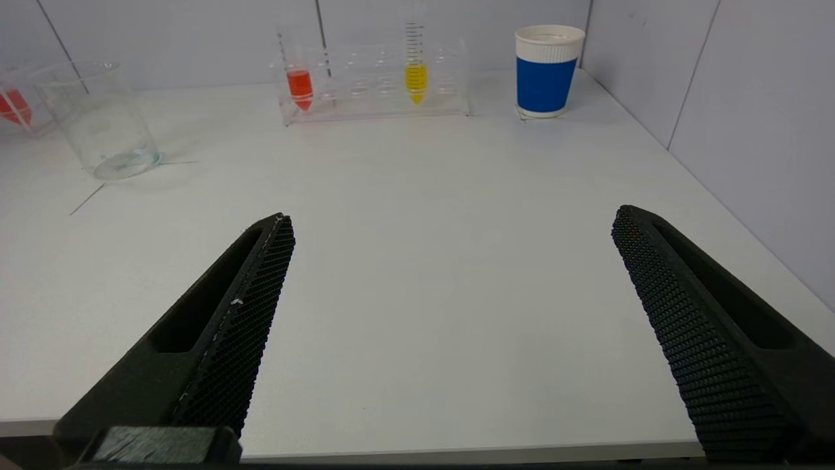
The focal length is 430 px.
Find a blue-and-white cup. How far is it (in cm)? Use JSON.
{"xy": [549, 43], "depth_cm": 45.6}
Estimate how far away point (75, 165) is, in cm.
48.5
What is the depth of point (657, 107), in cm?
46.6
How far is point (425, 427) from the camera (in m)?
0.22
